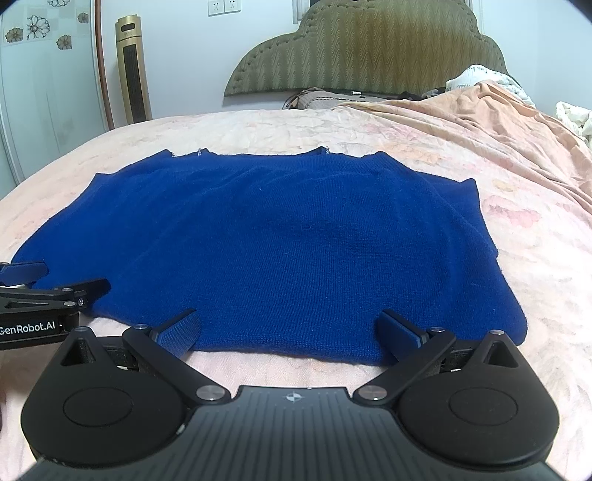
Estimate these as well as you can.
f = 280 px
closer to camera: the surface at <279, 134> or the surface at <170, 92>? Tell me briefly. It looks like the surface at <279, 134> is nearer.
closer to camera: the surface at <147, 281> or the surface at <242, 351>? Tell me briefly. It looks like the surface at <242, 351> is nearer.
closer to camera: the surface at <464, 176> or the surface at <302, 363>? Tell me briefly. It looks like the surface at <302, 363> is nearer.
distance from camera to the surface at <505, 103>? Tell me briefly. I'd say 489 mm.
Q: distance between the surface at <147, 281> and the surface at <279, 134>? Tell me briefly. Looks like 365 mm.
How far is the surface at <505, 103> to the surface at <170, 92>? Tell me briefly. Around 1532 mm.
